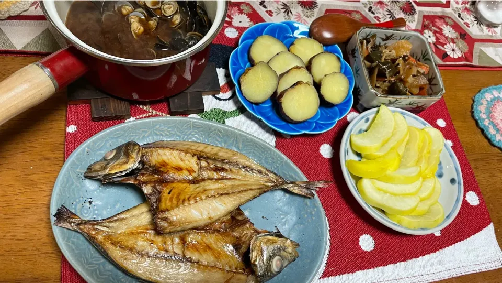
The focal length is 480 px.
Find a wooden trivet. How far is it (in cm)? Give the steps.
Location: (123, 109)
Edge pixels: (68, 102), (219, 90)
Size in pixels = sqrt((219 - 68)^2 + (102 - 90)^2) = 151 px
True size: about 16.0 cm
Depth = focal length * true size / size in pixels = 480 * 16.0 / 151 = 50.9 cm
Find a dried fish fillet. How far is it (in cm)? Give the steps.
Location: (195, 181)
Edge pixels: (84, 174), (324, 185)
Size in pixels = sqrt((324 - 84)^2 + (185 - 174)^2) = 240 px
True size: about 23.0 cm
Depth = focal length * true size / size in pixels = 480 * 23.0 / 240 = 46.0 cm
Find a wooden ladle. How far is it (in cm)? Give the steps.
Location: (343, 27)
Edge pixels: (309, 30), (405, 22)
Size in pixels = sqrt((405 - 309)^2 + (30 - 22)^2) = 96 px
True size: about 11.7 cm
Depth = focal length * true size / size in pixels = 480 * 11.7 / 96 = 58.5 cm
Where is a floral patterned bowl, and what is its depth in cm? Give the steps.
Location: (269, 106)
Edge pixels: (243, 33), (330, 128)
Size in pixels = sqrt((330 - 243)^2 + (128 - 33)^2) = 129 px
True size: about 14.3 cm
Depth = focal length * true size / size in pixels = 480 * 14.3 / 129 = 53.2 cm
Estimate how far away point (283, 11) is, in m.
0.636
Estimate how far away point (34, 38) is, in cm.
53.9
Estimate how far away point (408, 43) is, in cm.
58.4
